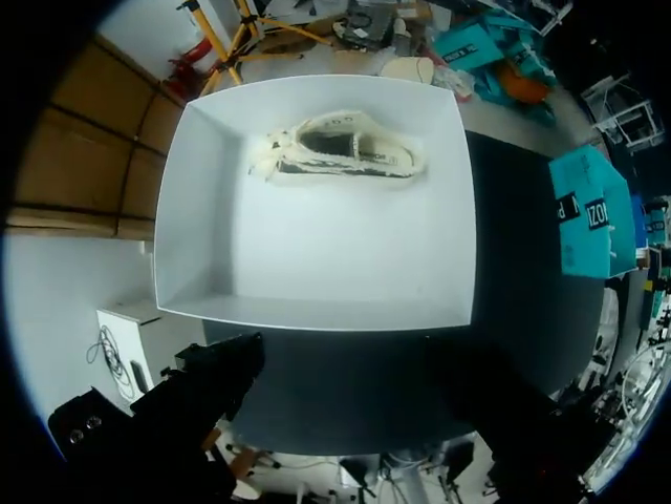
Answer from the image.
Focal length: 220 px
- How far back from the lens is the point at <194, 335>? Answer in mm. Format: JSON
- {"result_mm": 1091}
- Which is farther from the spot the photo was taken from, the point at <479, 122> or the point at <333, 132>? Format: JSON
- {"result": "point at <479, 122>"}
- Guess how far the point at <283, 174> is from the lens. Answer in mm. Format: JSON
- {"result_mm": 325}
- which one closer to camera, the point at <309, 423> or the point at <448, 151>? Format: JSON
- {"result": "point at <448, 151>"}
- Tell me the distance from the viewpoint to the point at <479, 337>. Answer in mm. Format: JSON
- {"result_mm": 345}
